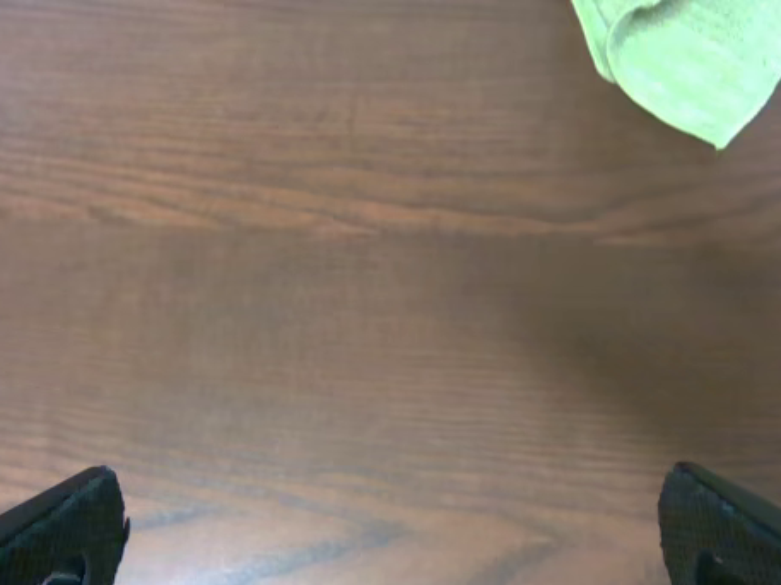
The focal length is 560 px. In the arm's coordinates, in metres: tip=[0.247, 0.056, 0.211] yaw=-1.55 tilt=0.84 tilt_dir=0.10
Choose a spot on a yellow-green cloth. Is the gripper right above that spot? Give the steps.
Yellow-green cloth: pixel (698, 53)
Spot straight below the gripper: (419, 532)
Gap right in the image: about 0.188 m
Gap up in the image: about 0.286 m
Image right, in the arm's axes = (cos(yaw), sin(yaw)) = (cos(-1.55), sin(-1.55)) = (0.021, -1.000)
Image up, in the arm's axes = (-sin(yaw), cos(yaw)) = (1.000, 0.021)
Move = gap right * image right + gap up * image up = 0.188 * (0.021, -1.000) + 0.286 * (1.000, 0.021) = (0.290, -0.182) m
New position = tip + move = (0.247, 0.056) + (0.290, -0.182) = (0.537, -0.126) m
Length of the move = sqrt(0.290^2 + (-0.182)^2) = 0.342 m
Lined up (within 0.02 m)? 0.342 >= 0.02, so no
